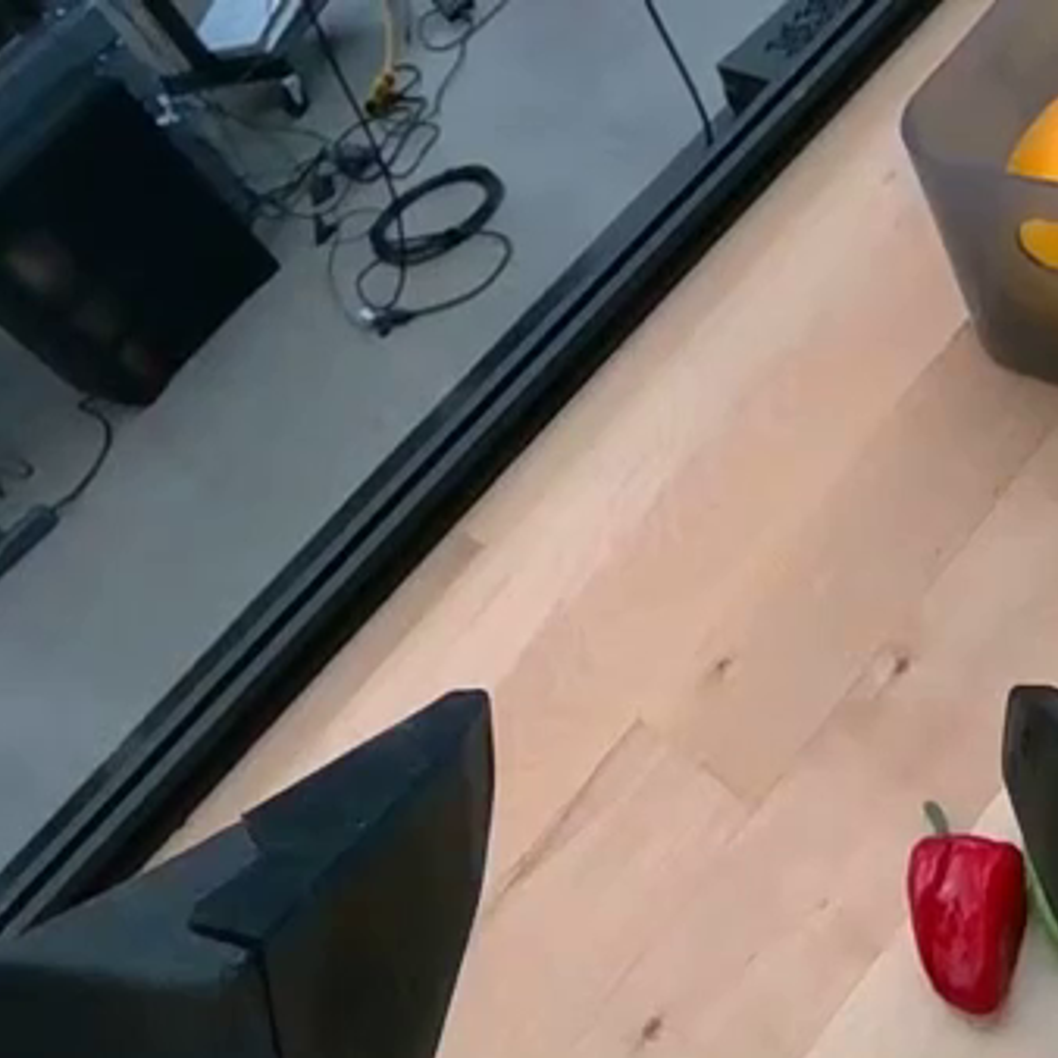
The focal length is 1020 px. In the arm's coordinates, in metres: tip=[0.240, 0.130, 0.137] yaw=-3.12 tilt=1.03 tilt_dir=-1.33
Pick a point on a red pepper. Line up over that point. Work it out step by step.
Red pepper: at (965, 918)
Going straight down, the gripper lands at: (929, 1044)
Gap right in the picture ≈ 0.014 m
Gap up in the picture ≈ 0.019 m
Picture right, in the arm's axes = (cos(yaw), sin(yaw)) = (cos(-3.12), sin(-3.12)) = (-1.000, -0.022)
Picture up, in the arm's axes = (-sin(yaw), cos(yaw)) = (0.022, -1.000)
Move = gap right × picture right + gap up × picture up = 0.014 × (-1.000, -0.022) + 0.019 × (0.022, -1.000) = (-0.014, -0.019) m
Target = tip + move = (0.240, 0.130) + (-0.014, -0.019) = (0.226, 0.111) m
Length of the move = √((-0.014)² + (-0.019)²) = 0.024 m
Lined up before the move (within 0.02 m)? 0.024 ≥ 0.02, so no
